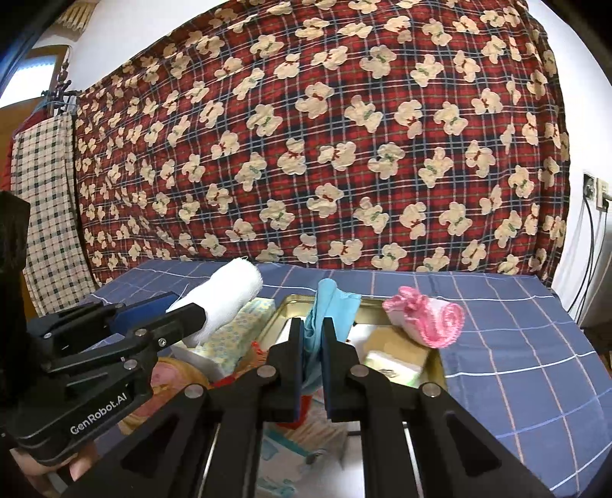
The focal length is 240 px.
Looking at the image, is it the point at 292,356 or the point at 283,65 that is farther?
the point at 283,65

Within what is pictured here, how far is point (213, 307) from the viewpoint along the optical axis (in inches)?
5.77

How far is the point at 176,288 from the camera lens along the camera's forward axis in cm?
47.5

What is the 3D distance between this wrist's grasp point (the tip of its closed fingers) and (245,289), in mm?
64

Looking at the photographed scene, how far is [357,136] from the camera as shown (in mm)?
395

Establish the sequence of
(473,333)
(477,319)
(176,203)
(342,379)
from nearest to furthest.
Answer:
1. (342,379)
2. (473,333)
3. (477,319)
4. (176,203)

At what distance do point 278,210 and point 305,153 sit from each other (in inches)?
5.37

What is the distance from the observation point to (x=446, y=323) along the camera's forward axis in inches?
7.44

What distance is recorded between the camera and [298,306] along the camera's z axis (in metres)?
0.335

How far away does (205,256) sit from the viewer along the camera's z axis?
0.601 metres

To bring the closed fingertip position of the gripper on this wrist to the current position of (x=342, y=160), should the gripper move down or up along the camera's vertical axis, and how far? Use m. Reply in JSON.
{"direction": "up", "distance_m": 0.235}

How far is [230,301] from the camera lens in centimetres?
15.8

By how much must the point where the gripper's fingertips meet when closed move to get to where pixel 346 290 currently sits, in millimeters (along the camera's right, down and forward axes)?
(69, 13, 306)

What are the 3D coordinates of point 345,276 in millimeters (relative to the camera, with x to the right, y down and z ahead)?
(77, 27, 485)

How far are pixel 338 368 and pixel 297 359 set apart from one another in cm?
1.7

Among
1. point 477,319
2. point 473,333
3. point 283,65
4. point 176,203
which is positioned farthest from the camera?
point 176,203

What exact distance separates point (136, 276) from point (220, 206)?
34.4 cm

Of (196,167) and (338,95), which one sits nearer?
(338,95)

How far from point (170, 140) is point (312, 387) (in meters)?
0.620

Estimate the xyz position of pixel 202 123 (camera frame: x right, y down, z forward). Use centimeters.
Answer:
(-24.5, -32.1, 42.9)

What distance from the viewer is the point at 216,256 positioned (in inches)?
23.20

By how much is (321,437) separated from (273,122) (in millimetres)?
495

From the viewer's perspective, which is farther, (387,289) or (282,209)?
(282,209)

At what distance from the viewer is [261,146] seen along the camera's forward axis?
43.1 cm

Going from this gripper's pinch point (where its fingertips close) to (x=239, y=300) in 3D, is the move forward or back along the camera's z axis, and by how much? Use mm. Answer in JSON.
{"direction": "forward", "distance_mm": 35}

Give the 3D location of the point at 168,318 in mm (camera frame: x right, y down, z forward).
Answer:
(-81, 32, 115)

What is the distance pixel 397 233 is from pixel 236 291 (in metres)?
0.397
